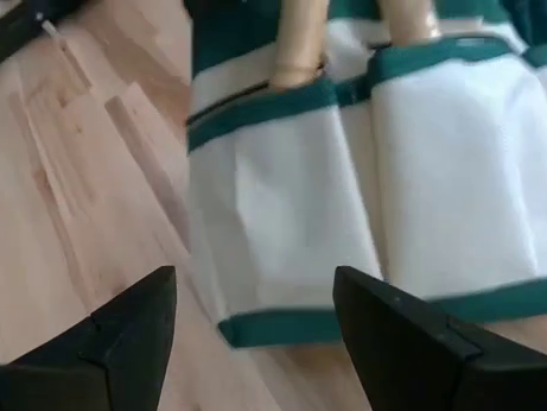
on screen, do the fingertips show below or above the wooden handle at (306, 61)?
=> below
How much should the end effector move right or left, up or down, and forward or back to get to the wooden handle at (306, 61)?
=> 0.8 inches right, 2.3 inches up, 2.3 inches forward
